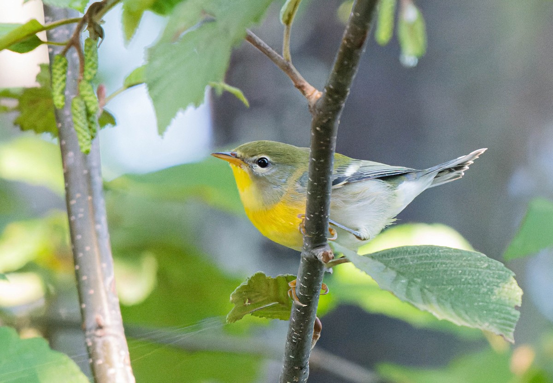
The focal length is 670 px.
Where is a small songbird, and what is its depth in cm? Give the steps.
Pixel: (349, 196)
Opposite edges: (238, 190), (459, 176)
Span in the image = sqrt((459 - 238)**2 + (190 - 176)**2) = 221 px
Actual span ~ 8.6 cm
Depth = focal length * actual span / span in the image = 670 * 8.6 / 221 = 26.1 cm
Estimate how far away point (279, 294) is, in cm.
18.2
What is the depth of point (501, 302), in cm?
14.9
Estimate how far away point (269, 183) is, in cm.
25.8
